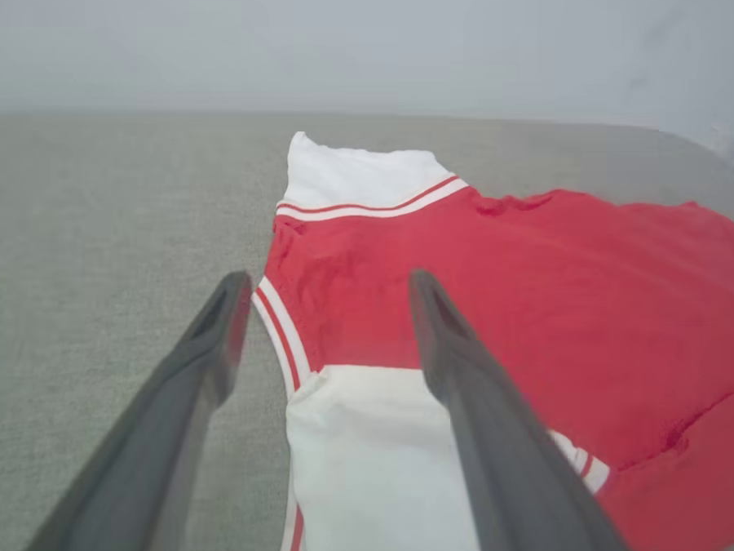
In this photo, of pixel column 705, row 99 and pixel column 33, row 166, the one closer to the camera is pixel column 33, row 166.
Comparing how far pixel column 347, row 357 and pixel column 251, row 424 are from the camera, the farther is pixel column 347, row 357.
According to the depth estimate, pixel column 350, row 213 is 30 cm from the camera.
